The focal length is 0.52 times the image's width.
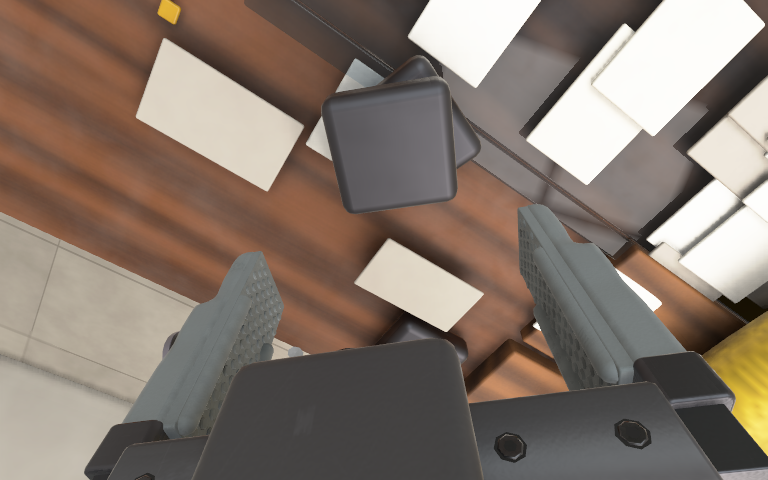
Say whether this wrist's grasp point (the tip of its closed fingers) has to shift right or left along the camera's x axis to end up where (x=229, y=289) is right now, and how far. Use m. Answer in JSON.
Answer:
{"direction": "left", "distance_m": 0.054}

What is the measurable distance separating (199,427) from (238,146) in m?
0.226

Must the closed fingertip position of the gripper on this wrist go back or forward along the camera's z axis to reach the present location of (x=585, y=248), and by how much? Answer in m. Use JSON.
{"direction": "back", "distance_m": 0.042}

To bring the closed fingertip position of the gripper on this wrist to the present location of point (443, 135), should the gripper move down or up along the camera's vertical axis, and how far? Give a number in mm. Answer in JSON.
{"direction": "up", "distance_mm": 68}

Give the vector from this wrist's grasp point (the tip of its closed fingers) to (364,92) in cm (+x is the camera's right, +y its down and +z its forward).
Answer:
(-1.4, -9.0, 7.2)

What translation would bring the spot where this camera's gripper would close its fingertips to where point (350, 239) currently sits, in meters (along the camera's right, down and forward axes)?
(-0.031, -0.008, 0.189)

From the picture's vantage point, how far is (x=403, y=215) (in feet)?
1.101

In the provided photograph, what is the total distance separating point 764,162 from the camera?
0.963 feet

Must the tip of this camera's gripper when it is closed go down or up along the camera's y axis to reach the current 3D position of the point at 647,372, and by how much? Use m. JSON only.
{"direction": "down", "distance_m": 0.017}

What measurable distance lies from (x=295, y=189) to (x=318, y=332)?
150 mm

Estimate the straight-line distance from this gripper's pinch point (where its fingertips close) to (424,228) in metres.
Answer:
0.187

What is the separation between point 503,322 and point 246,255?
30.0 centimetres

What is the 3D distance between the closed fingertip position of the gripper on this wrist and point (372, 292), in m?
0.193

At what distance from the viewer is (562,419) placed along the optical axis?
0.211 feet

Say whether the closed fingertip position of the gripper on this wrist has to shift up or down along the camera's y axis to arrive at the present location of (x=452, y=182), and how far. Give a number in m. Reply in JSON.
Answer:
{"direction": "up", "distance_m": 0.043}

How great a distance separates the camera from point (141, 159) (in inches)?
12.32

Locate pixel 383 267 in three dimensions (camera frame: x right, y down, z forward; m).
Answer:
(0.000, 0.022, 0.334)

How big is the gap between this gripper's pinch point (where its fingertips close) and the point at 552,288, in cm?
6.4

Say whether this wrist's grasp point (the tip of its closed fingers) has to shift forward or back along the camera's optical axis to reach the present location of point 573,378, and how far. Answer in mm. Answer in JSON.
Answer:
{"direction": "back", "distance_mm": 50}

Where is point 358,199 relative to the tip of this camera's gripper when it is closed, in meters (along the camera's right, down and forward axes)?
(-0.019, -0.033, 0.099)
